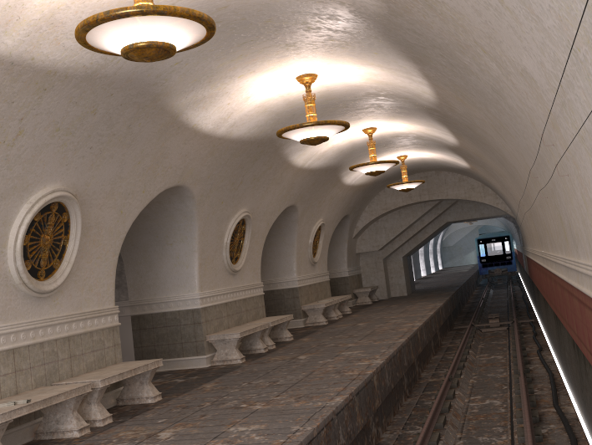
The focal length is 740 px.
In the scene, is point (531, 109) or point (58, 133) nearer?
point (531, 109)

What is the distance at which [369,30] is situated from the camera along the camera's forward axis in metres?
7.49

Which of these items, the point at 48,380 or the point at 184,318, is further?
the point at 184,318

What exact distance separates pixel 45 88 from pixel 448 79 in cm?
417

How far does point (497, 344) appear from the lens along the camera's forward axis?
63.3 feet

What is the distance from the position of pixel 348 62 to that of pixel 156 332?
19.3ft

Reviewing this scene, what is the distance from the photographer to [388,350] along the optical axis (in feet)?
37.8

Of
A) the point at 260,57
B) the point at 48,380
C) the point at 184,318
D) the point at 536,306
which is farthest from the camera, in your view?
the point at 536,306

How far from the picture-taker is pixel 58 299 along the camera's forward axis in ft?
28.1

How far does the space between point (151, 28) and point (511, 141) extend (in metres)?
4.71

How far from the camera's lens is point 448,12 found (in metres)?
5.17

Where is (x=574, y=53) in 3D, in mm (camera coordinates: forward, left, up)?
(3061, -1166, 703)

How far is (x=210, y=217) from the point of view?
1254 centimetres

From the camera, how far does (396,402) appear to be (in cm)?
1188

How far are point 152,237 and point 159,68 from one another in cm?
485

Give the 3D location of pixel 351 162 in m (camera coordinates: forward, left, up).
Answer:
(17.80, -1.33, 1.44)

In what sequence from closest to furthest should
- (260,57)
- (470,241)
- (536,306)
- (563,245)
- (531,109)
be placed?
1. (531,109)
2. (563,245)
3. (260,57)
4. (536,306)
5. (470,241)

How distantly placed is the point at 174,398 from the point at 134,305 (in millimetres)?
3582

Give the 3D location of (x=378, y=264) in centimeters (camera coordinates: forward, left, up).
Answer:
(2586, -289, -147)

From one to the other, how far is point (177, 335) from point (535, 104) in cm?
875

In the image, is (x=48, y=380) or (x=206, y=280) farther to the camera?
(x=206, y=280)

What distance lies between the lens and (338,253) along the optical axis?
78.7ft

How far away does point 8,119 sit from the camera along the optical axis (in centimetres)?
689
